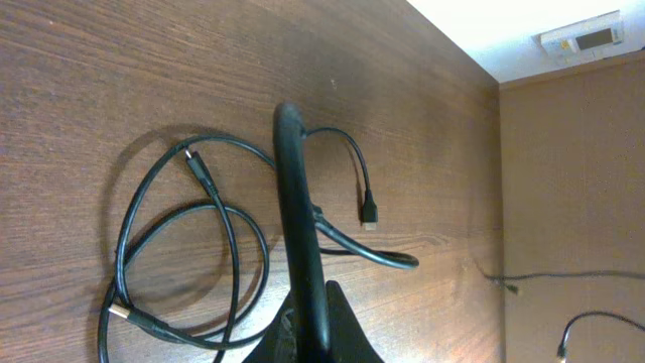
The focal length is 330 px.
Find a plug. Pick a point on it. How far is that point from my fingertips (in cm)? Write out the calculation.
Where the fingertips would meet: at (319, 297), depth ≈ 9.5 cm
Plug: at (370, 211), depth ≈ 44.4 cm
Forward = object depth - fingertip depth = 44.4 - 9.5 = 34.9 cm
Right of the fingertips ≈ 6.5 cm
Down from the fingertips ≈ 0.6 cm
Total distance = √(forward² + right² + down²) = √(34.9² + 6.5² + 0.6²) = 35.5 cm
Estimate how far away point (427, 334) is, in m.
0.566
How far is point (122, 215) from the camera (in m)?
0.239
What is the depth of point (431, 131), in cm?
60.5
